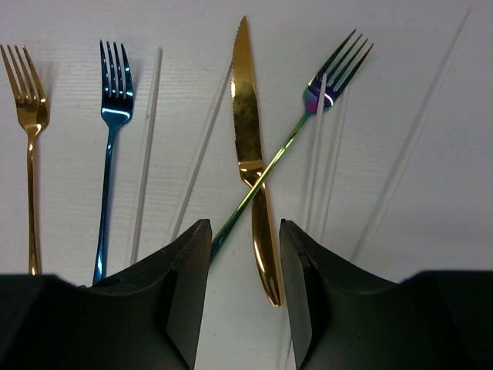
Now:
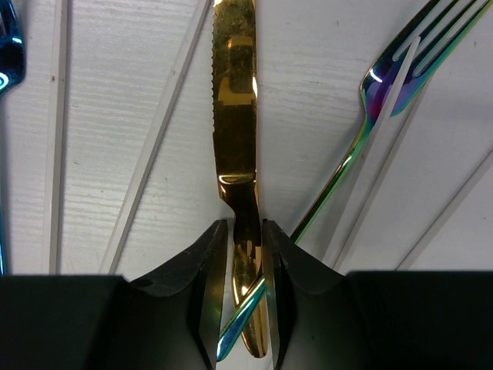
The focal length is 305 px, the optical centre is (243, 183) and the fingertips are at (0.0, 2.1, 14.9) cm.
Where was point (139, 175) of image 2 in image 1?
[191, 172]
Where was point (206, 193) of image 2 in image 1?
[232, 181]
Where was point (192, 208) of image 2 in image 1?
[224, 192]
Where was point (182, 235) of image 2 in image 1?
[218, 212]
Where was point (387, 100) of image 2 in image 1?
[319, 103]
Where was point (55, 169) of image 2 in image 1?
[142, 170]
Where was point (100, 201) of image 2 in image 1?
[167, 191]
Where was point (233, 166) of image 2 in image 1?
[247, 158]
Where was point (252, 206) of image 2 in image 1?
[261, 184]
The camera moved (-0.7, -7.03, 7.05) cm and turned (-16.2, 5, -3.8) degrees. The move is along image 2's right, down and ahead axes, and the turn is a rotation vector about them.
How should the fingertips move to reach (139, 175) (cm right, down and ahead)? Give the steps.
In image 1: (191, 172)
Lens distortion: small
Without the rotation = (191, 172) rotated by (16.2, -5, 3.8) degrees = (163, 76)
Parallax in y = 76 − 175 = -99 px
Pixels from centre = 76 − 183 = -107 px
Depth = (focal length × move down − pixels from centre × move ahead) / parallax = (305 × (-7.03) − (-107) × 7.05) / (-99) = (-2144.15 − (-754.35)) / (-99) = -1389.8 / (-99) = 14.0 cm
Right of the camera = (x − centre x) × depth / focal length = (139 − 243) × 14.0 / 305 = -4.8 cm
Down from the camera = (y − centre y) × depth / focal length = (175 − 183) × 14.0 / 305 = -0.4 cm
From the fingertips = (right, down, depth) − fingertips = (-4.8, -0.4, 14.0) − (0.0, 2.1, 14.9) = (-4.8, -2.5, -0.9) cm
Would closing now pinch that exact spot? no
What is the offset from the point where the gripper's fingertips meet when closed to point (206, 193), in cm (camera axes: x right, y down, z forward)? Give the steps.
In image 1: (232, 181)
Lens distortion: small
Without the rotation = (232, 181) rotated by (16.2, -5, 3.8) degrees = (207, 90)
Parallax in y = 90 − 193 = -103 px
Pixels from centre = 90 − 183 = -93 px
Depth = (focal length × move down − pixels from centre × move ahead) / parallax = (305 × (-7.03) − (-93) × 7.05) / (-103) = (-2144.15 − (-655.65)) / (-103) = -1488.5 / (-103) = 14.5 cm
Right of the camera = (x − centre x) × depth / focal length = (206 − 243) × 14.5 / 305 = -1.8 cm
Down from the camera = (y − centre y) × depth / focal length = (193 − 183) × 14.5 / 305 = 0.5 cm
From the fingertips = (right, down, depth) − fingertips = (-1.8, 0.5, 14.5) − (0.0, 2.1, 14.9) = (-1.8, -1.6, -0.4) cm
Would closing now pinch that exact spot? maybe
